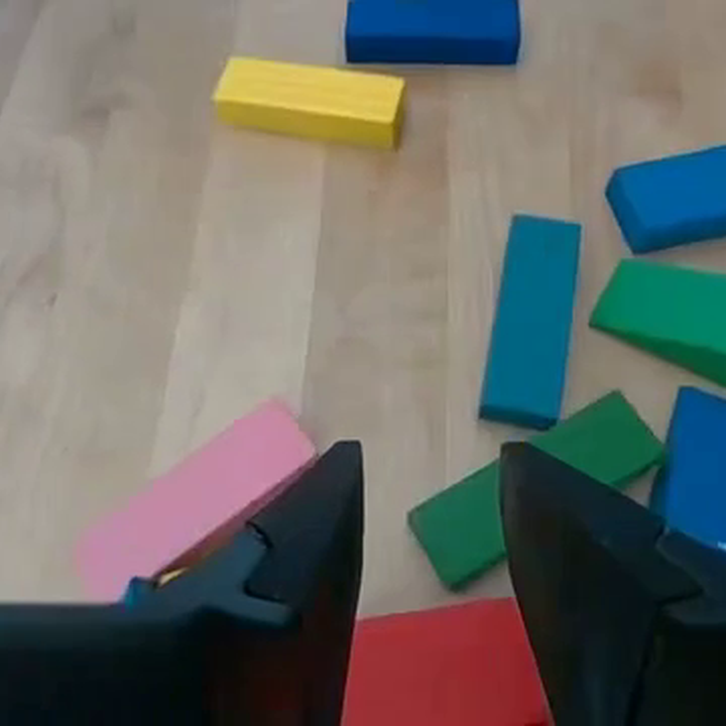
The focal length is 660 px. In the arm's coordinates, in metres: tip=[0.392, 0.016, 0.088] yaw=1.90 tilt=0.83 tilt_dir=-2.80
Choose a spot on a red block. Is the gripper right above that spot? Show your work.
Red block: at (446, 666)
Spot straight below the gripper: (409, 579)
Error right in the picture ≈ 0.009 m
Error up in the picture ≈ -0.024 m
Picture right, in the arm's axes = (cos(yaw), sin(yaw)) = (cos(1.90), sin(1.90)) = (-0.323, 0.946)
Picture up, in the arm's axes = (-sin(yaw), cos(yaw)) = (-0.946, -0.323)
Move = error right × picture right + error up × picture up = 0.009 × (-0.323, 0.946) + (-0.024) × (-0.946, -0.323) = (0.020, 0.016) m
Target = tip + move = (0.392, 0.016) + (0.020, 0.016) = (0.412, 0.032) m
Distance to move = √(0.020² + 0.016²) = 0.026 m
Lined up (within 0.02 m)? 0.026 ≥ 0.02, so no
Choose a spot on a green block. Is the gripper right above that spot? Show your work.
Green block: at (464, 529)
Spot straight below the gripper: (409, 579)
Error right in the picture ≈ 0.016 m
Error up in the picture ≈ 0.012 m
Picture right, in the arm's axes = (cos(yaw), sin(yaw)) = (cos(1.90), sin(1.90)) = (-0.323, 0.946)
Picture up, in the arm's axes = (-sin(yaw), cos(yaw)) = (-0.946, -0.323)
Move = error right × picture right + error up × picture up = 0.016 × (-0.323, 0.946) + 0.012 × (-0.946, -0.323) = (-0.017, 0.011) m
Target = tip + move = (0.392, 0.016) + (-0.017, 0.011) = (0.375, 0.027) m
Distance to move = √((-0.017)² + 0.011²) = 0.02025 m
Lined up (within 0.02 m)? 0.02025 ≥ 0.02, so no
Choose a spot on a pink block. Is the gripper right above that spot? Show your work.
Pink block: at (192, 503)
Spot straight below the gripper: (409, 579)
Error right in the picture ≈ -0.062 m
Error up in the picture ≈ 0.019 m
Picture right, in the arm's axes = (cos(yaw), sin(yaw)) = (cos(1.90), sin(1.90)) = (-0.323, 0.946)
Picture up, in the arm's axes = (-sin(yaw), cos(yaw)) = (-0.946, -0.323)
Move = error right × picture right + error up × picture up = -0.062 × (-0.323, 0.946) + 0.019 × (-0.946, -0.323) = (0.002, -0.065) m
Target = tip + move = (0.392, 0.016) + (0.002, -0.065) = (0.394, -0.049) m
Distance to move = √(0.002² + (-0.065)²) = 0.065 m
Lined up (within 0.02 m)? 0.065 ≥ 0.02, so no
